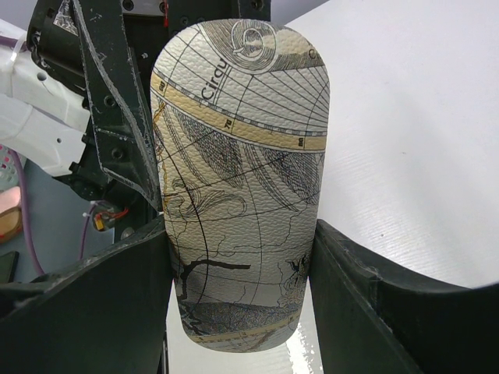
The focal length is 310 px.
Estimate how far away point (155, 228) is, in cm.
12.1
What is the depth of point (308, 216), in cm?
11.5
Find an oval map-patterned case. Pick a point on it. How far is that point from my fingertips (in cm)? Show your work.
Where the fingertips would meet: pixel (242, 223), depth ≈ 14.9 cm
Oval map-patterned case: pixel (239, 86), depth ≈ 9.4 cm
Ahead = object depth − fingertip depth = 9.4 − 14.9 = -5.5 cm
Right of the fingertips ≈ 0.0 cm
Down from the fingertips ≈ -4.9 cm
Total distance = √(ahead² + right² + down²) = √((-5.5)² + 0.0² + (-4.9)²) = 7.4 cm
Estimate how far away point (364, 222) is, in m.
0.370
